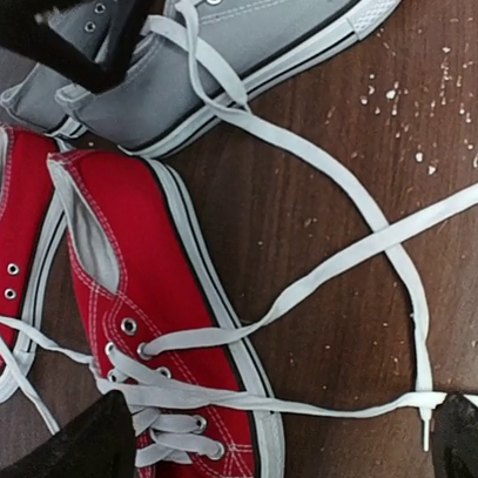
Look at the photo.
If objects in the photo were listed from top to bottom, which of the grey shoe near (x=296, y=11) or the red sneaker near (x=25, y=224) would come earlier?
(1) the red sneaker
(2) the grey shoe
(2) the grey shoe
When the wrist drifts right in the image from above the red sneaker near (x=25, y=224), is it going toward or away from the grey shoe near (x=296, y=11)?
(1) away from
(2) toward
(2) toward
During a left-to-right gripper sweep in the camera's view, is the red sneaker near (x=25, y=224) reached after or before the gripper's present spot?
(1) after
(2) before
(2) before
